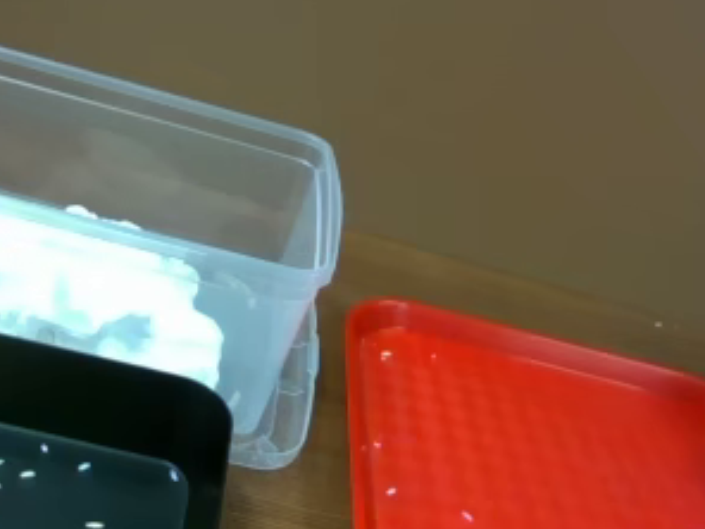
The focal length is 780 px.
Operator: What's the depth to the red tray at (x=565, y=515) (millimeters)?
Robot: ~389 mm
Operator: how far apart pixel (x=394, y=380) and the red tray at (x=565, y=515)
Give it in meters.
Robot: ~0.119 m
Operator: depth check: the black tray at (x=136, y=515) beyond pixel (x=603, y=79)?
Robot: no
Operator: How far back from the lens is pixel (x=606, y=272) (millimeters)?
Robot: ~652 mm
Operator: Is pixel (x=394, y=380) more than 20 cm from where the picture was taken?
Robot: yes
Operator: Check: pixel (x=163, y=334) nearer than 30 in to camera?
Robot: yes
